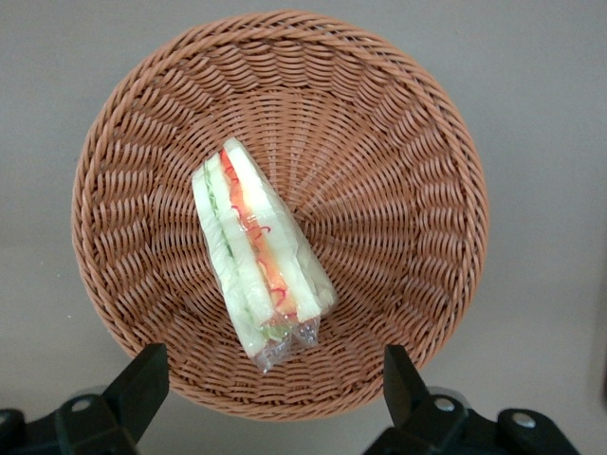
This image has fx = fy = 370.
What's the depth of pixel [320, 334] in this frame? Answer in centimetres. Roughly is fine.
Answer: Its depth is about 32cm.
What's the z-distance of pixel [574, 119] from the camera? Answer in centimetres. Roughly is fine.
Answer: Roughly 30cm.
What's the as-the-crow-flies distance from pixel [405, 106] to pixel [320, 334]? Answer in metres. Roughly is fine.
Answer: Estimated: 0.19m.
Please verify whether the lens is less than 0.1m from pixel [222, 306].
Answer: No.
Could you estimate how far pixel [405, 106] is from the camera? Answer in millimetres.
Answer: Depth: 251mm.
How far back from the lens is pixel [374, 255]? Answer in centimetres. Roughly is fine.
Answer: It's 30cm away.
